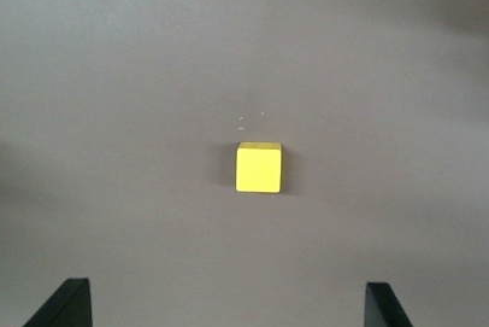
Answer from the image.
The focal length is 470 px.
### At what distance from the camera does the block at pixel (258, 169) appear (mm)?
approx. 526 mm

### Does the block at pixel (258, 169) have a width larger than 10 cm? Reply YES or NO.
NO

